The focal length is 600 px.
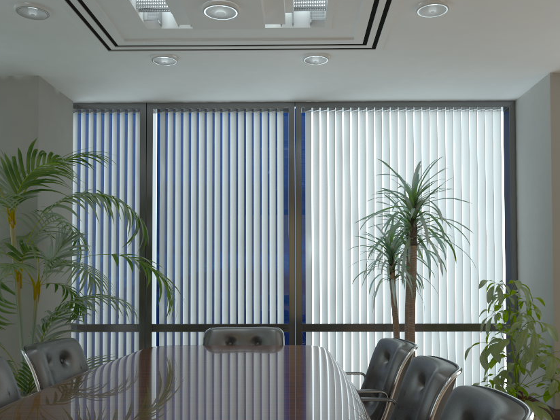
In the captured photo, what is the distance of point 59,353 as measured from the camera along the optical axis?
3.85 meters

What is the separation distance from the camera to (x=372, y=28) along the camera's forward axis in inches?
171

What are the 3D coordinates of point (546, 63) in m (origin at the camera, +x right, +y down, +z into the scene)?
(2.23, -1.22, 5.07)

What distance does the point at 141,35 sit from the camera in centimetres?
453

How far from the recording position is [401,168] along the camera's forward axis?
621 cm

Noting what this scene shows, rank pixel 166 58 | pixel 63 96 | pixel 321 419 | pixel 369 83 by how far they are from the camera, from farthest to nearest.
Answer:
pixel 63 96 → pixel 369 83 → pixel 166 58 → pixel 321 419

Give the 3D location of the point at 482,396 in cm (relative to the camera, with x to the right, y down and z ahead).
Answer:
(72, 67, 208)

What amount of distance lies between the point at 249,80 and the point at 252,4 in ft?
6.41

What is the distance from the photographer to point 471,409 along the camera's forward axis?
82.7 inches

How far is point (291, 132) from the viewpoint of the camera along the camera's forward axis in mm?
6176

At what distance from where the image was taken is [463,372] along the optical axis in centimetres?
594

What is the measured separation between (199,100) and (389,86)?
1.90 meters

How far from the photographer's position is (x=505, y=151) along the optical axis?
6.21m

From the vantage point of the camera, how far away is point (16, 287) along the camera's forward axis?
426 cm

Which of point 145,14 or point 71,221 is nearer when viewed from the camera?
point 145,14

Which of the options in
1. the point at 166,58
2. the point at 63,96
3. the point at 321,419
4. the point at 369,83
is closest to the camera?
the point at 321,419

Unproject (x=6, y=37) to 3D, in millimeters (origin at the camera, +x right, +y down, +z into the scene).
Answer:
(-2024, -1269, 4601)

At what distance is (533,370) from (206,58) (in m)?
3.64

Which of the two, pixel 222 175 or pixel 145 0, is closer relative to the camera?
pixel 145 0

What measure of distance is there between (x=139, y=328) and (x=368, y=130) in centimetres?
310

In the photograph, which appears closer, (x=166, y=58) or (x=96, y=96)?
(x=166, y=58)

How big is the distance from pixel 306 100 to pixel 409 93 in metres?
1.03

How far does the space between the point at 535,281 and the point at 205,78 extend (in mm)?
3554
